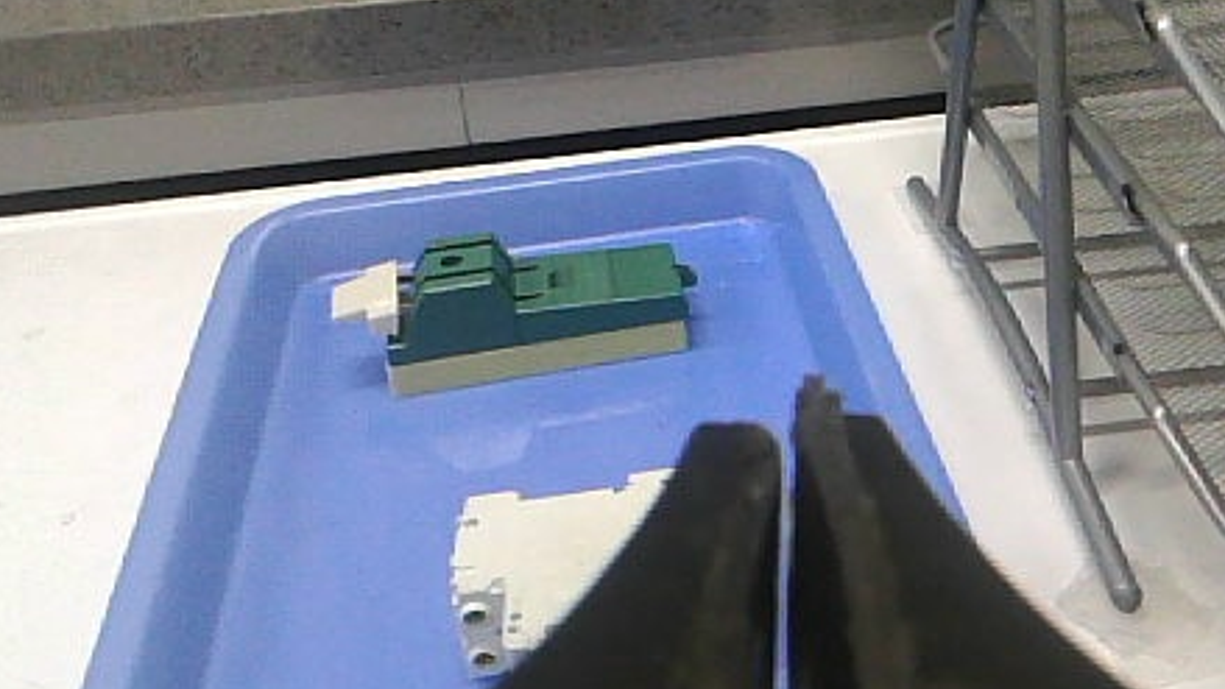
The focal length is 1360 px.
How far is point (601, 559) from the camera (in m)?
0.41
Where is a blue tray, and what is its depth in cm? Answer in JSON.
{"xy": [274, 656], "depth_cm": 43.3}
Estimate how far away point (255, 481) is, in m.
0.51
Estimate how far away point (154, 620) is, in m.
0.42
